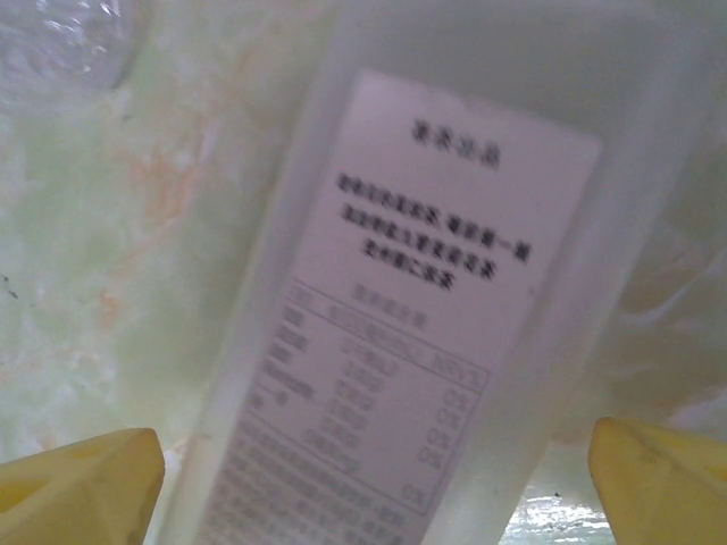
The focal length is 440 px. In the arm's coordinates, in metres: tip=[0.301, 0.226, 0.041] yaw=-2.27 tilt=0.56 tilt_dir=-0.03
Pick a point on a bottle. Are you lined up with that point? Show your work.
Bottle: pixel (489, 156)
Where the gripper would land: (375, 446)
Error right in the picture ≈ 0.028 m
Error up in the picture ≈ 0.051 m
Picture right, in the arm's axes = (cos(yaw), sin(yaw)) = (cos(-2.27), sin(-2.27)) = (-0.644, -0.765)
Picture up, in the arm's axes = (-sin(yaw), cos(yaw)) = (0.765, -0.644)
Move = error right × picture right + error up × picture up = 0.028 × (-0.644, -0.765) + 0.051 × (0.765, -0.644) = (0.021, -0.054) m
Goal = tip + move = (0.301, 0.226) + (0.021, -0.054) = (0.322, 0.172) m
Length of the move = √(0.021² + (-0.054)²) = 0.058 m
Lined up (within 0.02 m)? 0.058 ≥ 0.02, so no
